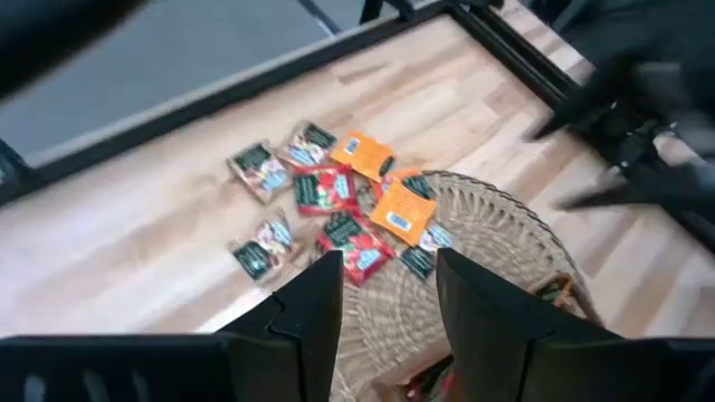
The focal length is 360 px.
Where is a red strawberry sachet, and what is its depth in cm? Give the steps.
Pixel: (349, 236)
Edge pixels: (331, 219), (376, 270)
Span in pixels = √((376 - 331)² + (270 - 219)²) = 68 px
Real span ≈ 8.2 cm
Distance from the camera = focal length × real span / span in pixels = 360 × 8.2 / 68 = 43.4 cm
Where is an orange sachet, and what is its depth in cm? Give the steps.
Pixel: (403, 211)
Edge pixels: (379, 199), (426, 225)
Span in pixels = √((426 - 379)² + (225 - 199)²) = 54 px
Real span ≈ 6.8 cm
Distance from the camera = focal length × real span / span in pixels = 360 × 6.8 / 54 = 45.3 cm
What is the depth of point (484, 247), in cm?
47.6
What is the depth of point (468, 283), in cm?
8.1
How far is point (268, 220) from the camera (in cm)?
42.7
